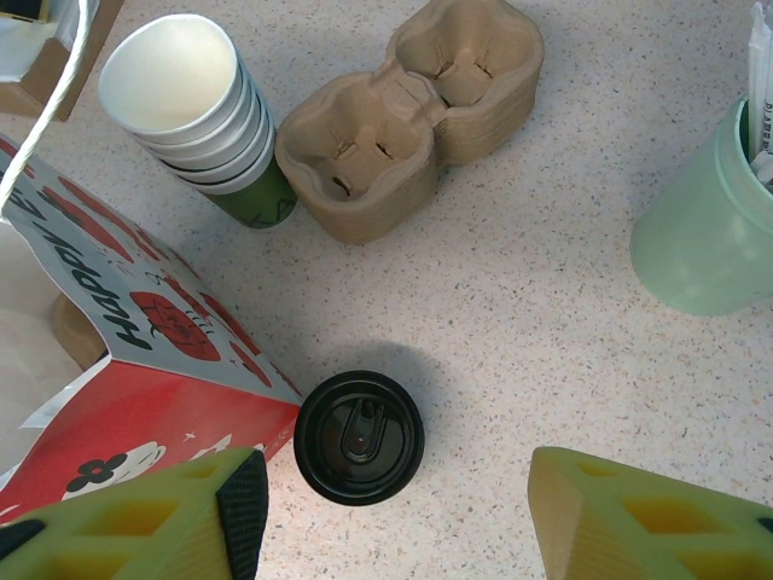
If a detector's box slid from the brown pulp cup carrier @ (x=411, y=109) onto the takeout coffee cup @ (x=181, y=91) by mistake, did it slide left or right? left
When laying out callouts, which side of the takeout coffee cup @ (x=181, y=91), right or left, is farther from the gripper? left
